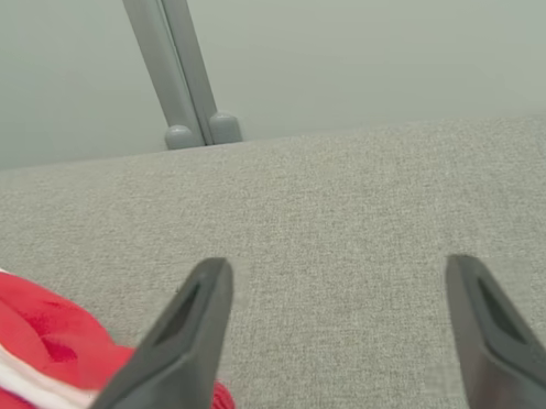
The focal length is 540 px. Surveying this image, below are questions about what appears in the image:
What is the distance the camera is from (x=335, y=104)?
0.709 metres

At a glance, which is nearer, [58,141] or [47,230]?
[47,230]

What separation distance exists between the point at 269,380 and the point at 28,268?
16.2 centimetres

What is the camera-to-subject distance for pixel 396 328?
22.3 cm

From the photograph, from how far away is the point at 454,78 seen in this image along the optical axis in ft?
2.226

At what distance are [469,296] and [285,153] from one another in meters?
0.298

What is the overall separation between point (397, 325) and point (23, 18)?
60.8 cm

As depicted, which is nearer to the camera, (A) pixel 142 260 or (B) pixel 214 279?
(B) pixel 214 279

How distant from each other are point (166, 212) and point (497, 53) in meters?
0.509

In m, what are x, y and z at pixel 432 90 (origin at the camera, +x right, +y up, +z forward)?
(0.206, 0.147, 0.689)

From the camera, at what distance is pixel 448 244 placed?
0.261 metres

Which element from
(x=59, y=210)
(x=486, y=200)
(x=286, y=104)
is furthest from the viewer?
(x=286, y=104)

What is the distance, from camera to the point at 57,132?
0.738 metres

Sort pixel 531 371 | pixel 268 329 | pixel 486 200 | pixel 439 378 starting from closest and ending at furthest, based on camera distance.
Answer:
pixel 531 371 → pixel 439 378 → pixel 268 329 → pixel 486 200

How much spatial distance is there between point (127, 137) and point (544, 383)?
714 millimetres

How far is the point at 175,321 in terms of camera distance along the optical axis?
0.090 m

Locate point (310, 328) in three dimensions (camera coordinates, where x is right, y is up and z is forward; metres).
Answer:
(0.017, -0.054, 0.232)

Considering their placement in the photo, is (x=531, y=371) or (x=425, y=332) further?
(x=425, y=332)

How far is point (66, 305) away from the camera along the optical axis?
0.259 meters

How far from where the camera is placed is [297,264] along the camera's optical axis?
26.7 centimetres

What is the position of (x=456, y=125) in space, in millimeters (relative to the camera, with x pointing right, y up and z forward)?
(131, 56, 378)

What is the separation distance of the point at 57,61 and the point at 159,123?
0.452 feet

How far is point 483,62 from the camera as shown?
2.172 feet
